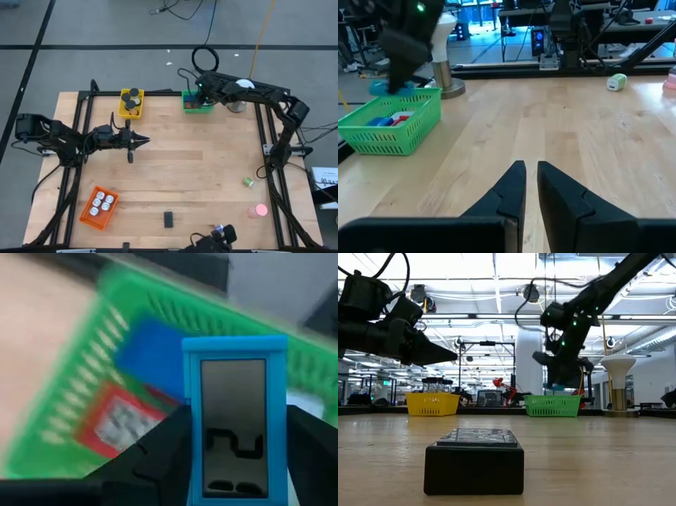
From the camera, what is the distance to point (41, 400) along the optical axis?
15.1 cm

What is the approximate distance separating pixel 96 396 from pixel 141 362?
1.20 inches

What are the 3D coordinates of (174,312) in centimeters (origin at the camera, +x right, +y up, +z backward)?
(0.3, 3.6, -16.5)

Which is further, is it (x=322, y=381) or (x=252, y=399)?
(x=322, y=381)

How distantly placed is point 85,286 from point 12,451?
12.5 centimetres

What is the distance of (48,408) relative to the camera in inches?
6.08

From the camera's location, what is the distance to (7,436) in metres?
0.210

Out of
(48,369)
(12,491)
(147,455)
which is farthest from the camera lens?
(48,369)

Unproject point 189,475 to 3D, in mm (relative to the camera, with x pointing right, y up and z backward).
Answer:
(6, -29, -93)

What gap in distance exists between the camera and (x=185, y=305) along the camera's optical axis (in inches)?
6.07

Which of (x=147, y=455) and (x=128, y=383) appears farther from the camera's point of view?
(x=128, y=383)

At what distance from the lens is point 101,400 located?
17.2 centimetres

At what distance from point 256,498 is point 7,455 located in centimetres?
11.0

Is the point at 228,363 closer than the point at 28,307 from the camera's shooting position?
Yes

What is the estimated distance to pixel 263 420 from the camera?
0.314 ft

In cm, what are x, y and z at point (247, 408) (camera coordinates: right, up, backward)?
(2.5, -0.9, -9.6)

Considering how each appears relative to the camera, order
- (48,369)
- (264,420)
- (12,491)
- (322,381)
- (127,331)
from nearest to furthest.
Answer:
(12,491) < (264,420) < (322,381) < (127,331) < (48,369)

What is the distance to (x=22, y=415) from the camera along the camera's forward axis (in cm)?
21.1

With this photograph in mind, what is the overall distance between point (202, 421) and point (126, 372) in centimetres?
8.2

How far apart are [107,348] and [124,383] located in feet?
0.069

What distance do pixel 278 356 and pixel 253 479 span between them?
4.0cm

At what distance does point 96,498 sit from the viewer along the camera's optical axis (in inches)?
1.48

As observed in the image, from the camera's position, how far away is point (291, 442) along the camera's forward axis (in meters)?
0.091
